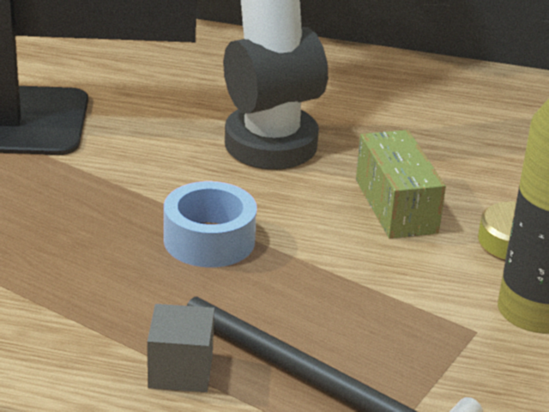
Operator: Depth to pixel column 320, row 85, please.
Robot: Around 161 centimetres
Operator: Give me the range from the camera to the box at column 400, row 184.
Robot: Around 149 centimetres
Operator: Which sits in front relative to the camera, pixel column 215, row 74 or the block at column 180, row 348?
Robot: The block at column 180, row 348
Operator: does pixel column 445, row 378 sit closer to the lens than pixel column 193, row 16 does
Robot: Yes
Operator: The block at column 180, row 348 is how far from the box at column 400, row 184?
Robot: Around 38 centimetres
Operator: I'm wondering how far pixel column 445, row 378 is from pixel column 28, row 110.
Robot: Around 71 centimetres
